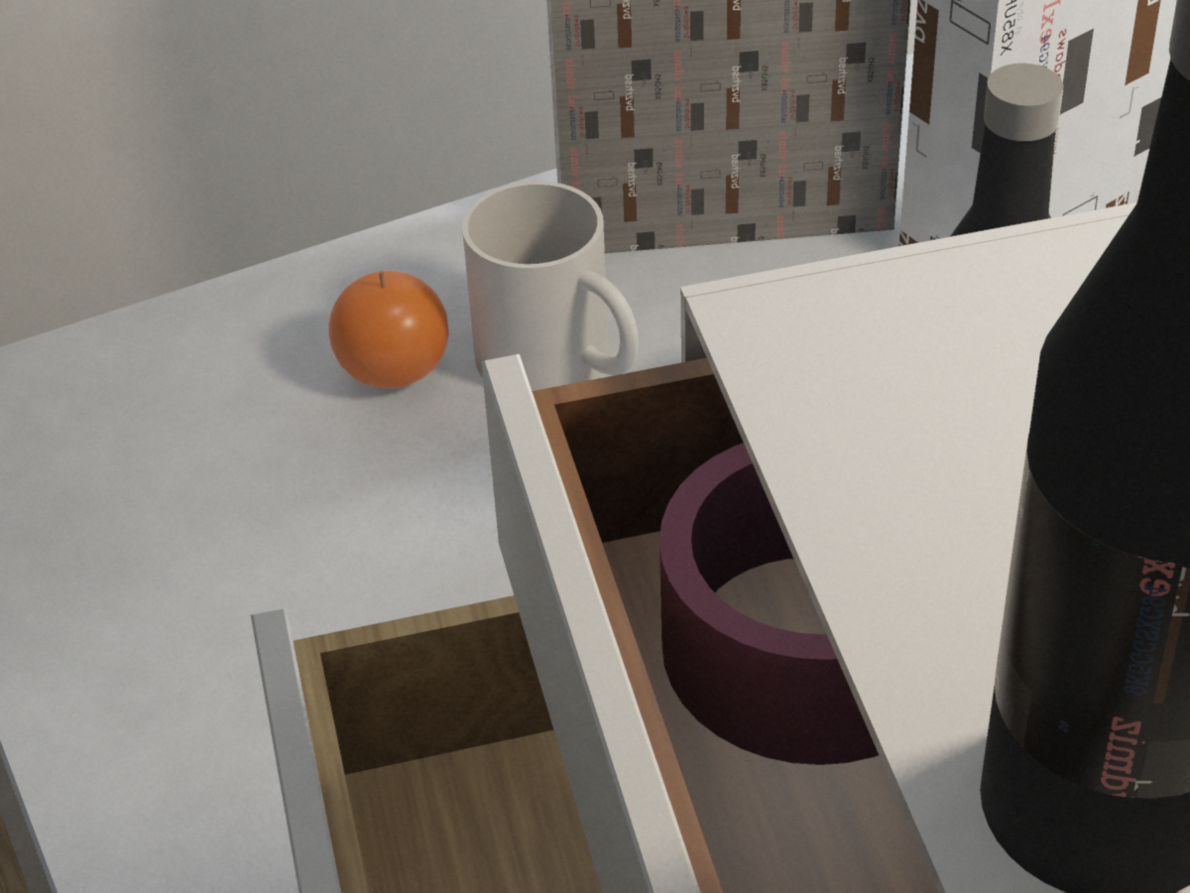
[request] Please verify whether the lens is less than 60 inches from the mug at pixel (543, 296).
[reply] yes
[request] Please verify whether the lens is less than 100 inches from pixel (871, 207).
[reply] yes
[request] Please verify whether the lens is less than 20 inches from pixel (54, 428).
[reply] no
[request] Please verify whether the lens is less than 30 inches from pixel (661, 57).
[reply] no
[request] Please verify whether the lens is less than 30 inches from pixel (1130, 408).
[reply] yes
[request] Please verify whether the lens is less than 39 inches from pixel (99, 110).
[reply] no
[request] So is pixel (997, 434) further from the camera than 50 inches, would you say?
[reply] no
